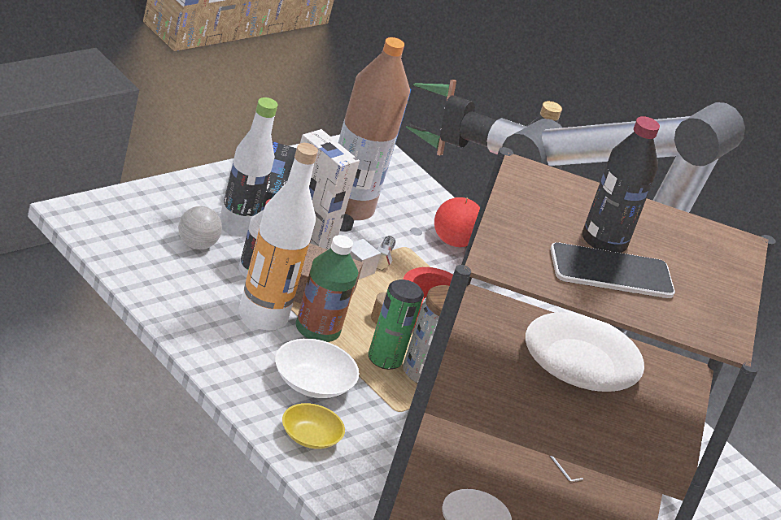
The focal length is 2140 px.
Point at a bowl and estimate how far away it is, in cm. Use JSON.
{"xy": [316, 368], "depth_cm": 311.0}
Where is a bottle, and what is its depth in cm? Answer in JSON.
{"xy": [281, 248], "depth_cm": 307.4}
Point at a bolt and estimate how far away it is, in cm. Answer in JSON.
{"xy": [386, 252], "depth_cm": 333.9}
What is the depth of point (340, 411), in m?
3.050
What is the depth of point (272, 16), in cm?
545.7
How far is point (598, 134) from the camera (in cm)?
310.6
